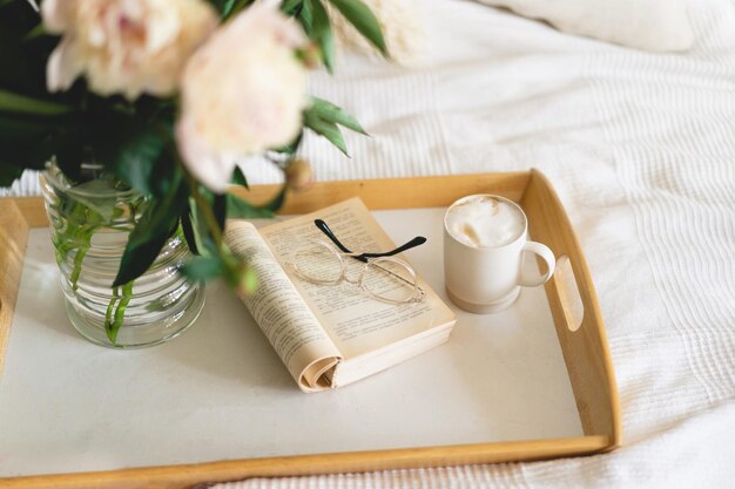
The camera sees the eyeglasses at a depth of 125 cm.
Measured from the camera, the eyeglass lens at pixel [389, 280] is 124 cm away.
Relative to the camera, the white ceramic mug sits at a depth of 120 cm.
The distance between the lens and the book page at pixel [348, 297] is 122 cm.
Relative to the camera, the glass vase sits at a depth of 113 cm.
The camera is separated from the surface at [555, 219] by 131 cm.
